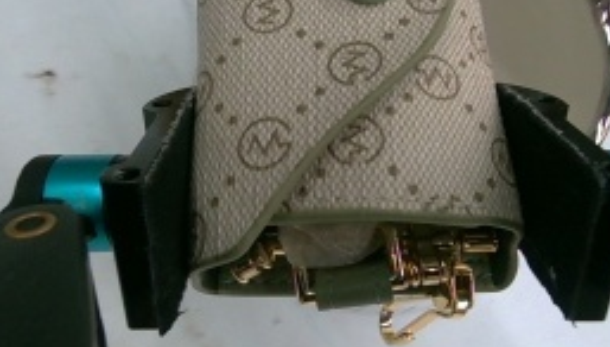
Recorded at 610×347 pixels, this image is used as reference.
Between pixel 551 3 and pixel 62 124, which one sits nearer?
pixel 551 3

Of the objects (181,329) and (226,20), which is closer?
(226,20)

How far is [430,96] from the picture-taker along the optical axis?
0.089m

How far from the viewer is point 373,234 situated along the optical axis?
0.292 ft

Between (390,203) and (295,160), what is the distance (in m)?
0.017

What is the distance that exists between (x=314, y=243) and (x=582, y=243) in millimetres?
41

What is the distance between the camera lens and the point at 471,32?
9.4 cm

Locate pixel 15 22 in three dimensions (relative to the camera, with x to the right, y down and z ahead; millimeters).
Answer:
(-126, -66, 221)

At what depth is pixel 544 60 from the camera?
0.144 meters

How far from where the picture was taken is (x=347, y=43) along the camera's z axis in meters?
0.090

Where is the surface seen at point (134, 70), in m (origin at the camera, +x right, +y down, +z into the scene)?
(-0.075, -0.046, 0.226)

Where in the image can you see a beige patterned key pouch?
(328,20)

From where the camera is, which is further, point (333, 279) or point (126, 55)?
point (126, 55)

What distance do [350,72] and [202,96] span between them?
0.027 metres

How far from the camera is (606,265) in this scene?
0.252 ft

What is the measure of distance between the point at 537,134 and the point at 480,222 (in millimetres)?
18

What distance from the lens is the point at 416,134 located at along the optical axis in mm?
87

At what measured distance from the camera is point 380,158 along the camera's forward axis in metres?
0.085
